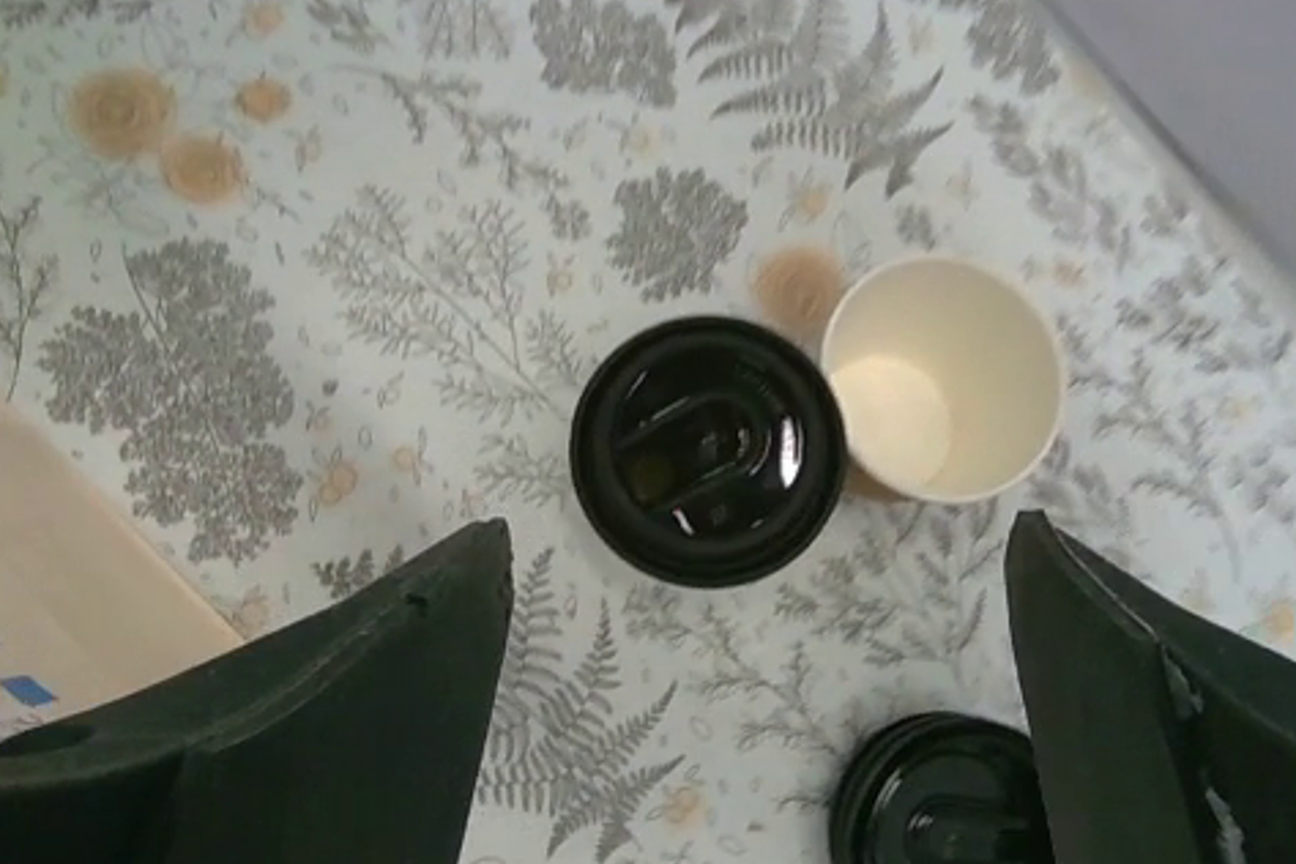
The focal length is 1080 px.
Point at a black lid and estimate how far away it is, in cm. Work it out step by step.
Position in the image: (709, 444)
Opposite edges: (572, 452), (843, 452)
Span in the image = 843 − 572 = 271 px
True span ≈ 8.6 cm
Depth = focal length × true span ÷ span in the image = 1080 × 8.6 ÷ 271 = 34.3 cm
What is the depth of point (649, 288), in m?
0.454
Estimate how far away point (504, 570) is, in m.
0.148
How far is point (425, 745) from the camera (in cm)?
11.2
